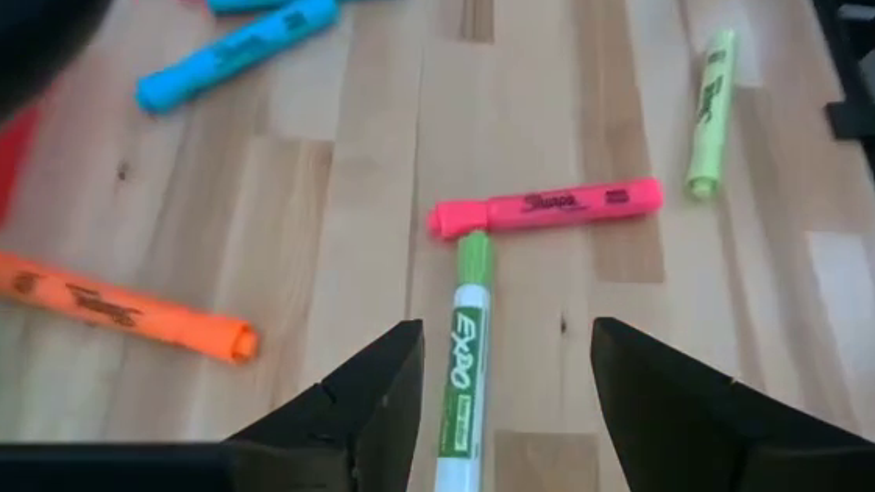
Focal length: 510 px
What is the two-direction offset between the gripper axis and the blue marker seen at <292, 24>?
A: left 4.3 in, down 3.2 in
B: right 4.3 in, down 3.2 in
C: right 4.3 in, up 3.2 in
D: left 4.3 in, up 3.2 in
D
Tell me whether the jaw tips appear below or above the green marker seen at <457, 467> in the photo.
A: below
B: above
B
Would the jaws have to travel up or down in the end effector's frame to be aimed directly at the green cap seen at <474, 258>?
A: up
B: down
B
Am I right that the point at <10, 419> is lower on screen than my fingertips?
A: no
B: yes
B
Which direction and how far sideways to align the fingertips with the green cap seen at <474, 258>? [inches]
Left 0.3 in.
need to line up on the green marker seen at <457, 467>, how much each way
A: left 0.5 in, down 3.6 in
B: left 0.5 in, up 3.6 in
A
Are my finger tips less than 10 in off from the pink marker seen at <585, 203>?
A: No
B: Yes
B
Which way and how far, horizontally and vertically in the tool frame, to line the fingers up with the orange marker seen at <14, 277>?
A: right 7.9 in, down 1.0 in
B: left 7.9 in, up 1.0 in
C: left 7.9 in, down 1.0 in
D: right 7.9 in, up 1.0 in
C
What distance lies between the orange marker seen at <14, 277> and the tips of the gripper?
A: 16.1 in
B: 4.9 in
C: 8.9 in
C
